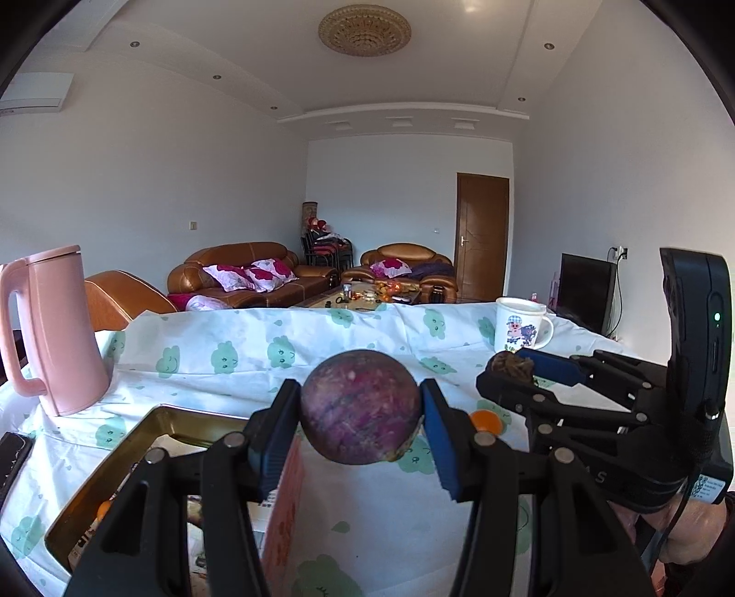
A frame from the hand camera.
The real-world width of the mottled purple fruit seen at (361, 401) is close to 0.045m.
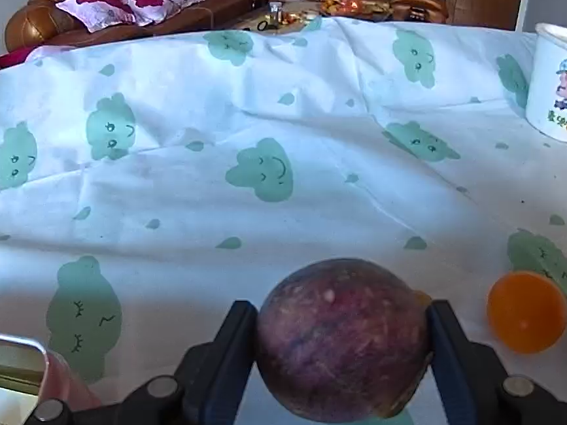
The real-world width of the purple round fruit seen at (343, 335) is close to 0.045m.
